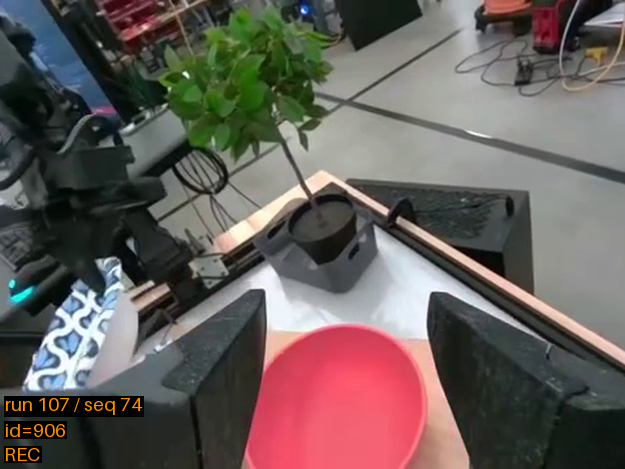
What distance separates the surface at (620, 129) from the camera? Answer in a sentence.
The image puts the surface at (620, 129) at a depth of 242.1 centimetres.

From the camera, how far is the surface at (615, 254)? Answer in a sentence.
The range from the camera to the surface at (615, 254) is 183.5 centimetres.

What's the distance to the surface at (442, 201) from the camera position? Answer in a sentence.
Measured from the camera, the surface at (442, 201) is 128.3 centimetres away.

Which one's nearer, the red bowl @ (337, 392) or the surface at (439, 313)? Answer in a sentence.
From the camera's viewpoint, the closer of the red bowl @ (337, 392) and the surface at (439, 313) is the surface at (439, 313).

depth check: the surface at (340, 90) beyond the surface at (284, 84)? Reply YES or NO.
YES

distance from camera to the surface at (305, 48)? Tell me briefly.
The depth of the surface at (305, 48) is 54.6 centimetres.

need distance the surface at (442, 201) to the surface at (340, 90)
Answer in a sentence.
In the real scene, the surface at (442, 201) and the surface at (340, 90) are separated by 328.3 centimetres, point to point.

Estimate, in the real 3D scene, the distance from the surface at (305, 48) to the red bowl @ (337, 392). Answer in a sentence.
In the real scene, the surface at (305, 48) and the red bowl @ (337, 392) are separated by 41.8 centimetres, point to point.

